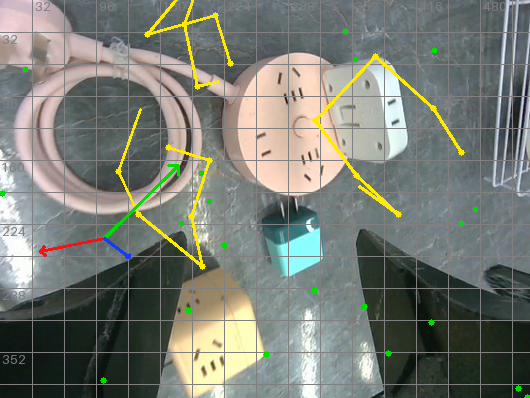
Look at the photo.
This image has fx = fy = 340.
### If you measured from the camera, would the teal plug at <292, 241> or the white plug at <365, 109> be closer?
the white plug

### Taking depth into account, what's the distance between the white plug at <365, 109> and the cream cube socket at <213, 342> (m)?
0.175 m

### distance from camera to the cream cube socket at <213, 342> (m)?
0.217 m

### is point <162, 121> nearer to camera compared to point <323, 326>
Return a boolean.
true

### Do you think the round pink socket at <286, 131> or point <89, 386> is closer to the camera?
point <89, 386>

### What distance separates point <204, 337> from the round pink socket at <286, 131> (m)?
0.145 m

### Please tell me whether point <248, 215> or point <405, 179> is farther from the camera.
point <405, 179>

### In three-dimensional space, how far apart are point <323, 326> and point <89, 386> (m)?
0.298 m

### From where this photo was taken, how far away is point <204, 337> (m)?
0.213 m

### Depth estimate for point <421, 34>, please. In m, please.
0.316 m

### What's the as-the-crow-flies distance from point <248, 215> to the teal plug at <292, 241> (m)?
0.040 m

